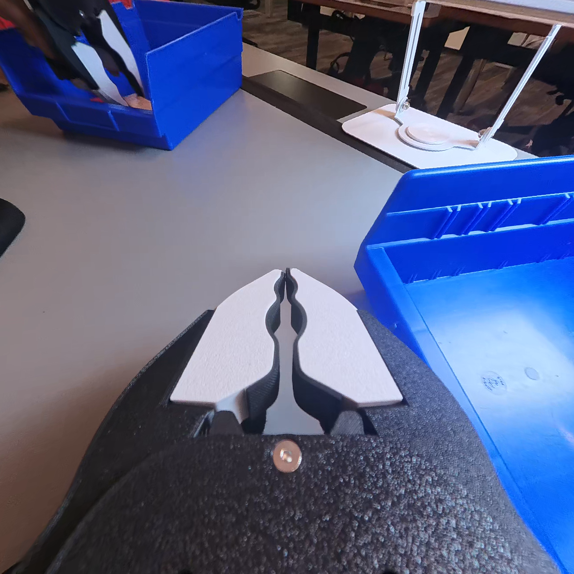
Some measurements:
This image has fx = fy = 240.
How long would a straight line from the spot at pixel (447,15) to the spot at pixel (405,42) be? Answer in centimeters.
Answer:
They're about 26.4 cm apart.
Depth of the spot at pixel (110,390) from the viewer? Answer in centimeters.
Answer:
16.4 cm.
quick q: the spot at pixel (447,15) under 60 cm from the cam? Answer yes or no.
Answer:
no
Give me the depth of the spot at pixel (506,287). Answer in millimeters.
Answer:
The camera is 218 mm from the spot at pixel (506,287).
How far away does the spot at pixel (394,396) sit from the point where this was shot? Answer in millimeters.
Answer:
That's 65 mm.
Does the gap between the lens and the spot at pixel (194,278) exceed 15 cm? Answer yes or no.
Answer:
yes
